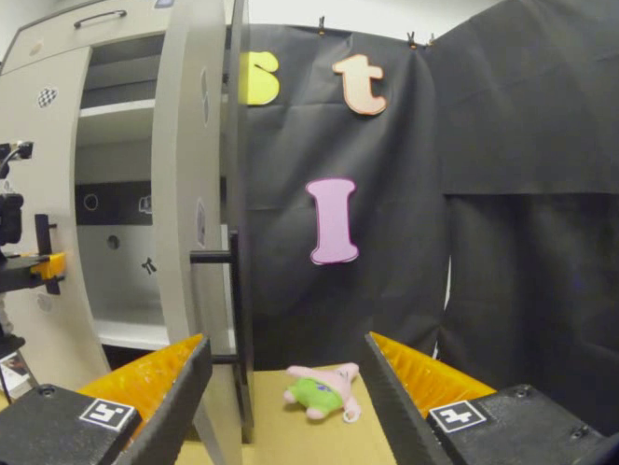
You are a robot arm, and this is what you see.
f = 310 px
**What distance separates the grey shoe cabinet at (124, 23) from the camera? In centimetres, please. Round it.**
~32 cm.

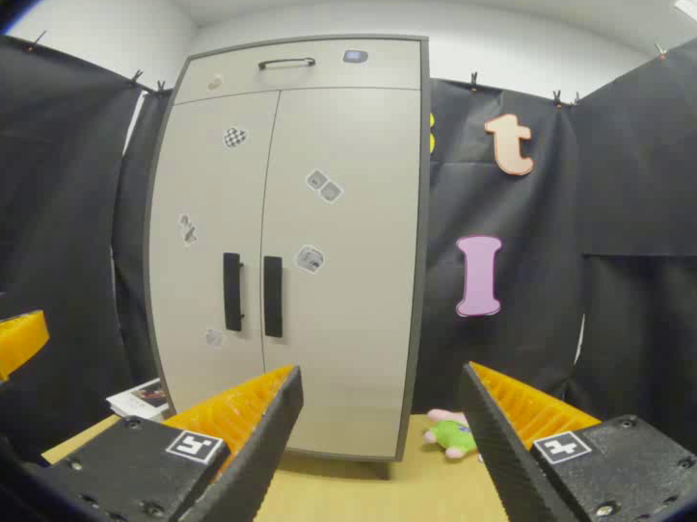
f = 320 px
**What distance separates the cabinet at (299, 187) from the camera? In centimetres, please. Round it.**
~48 cm.

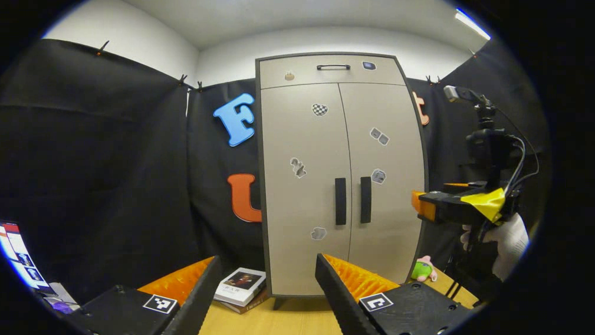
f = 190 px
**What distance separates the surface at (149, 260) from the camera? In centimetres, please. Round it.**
~62 cm.

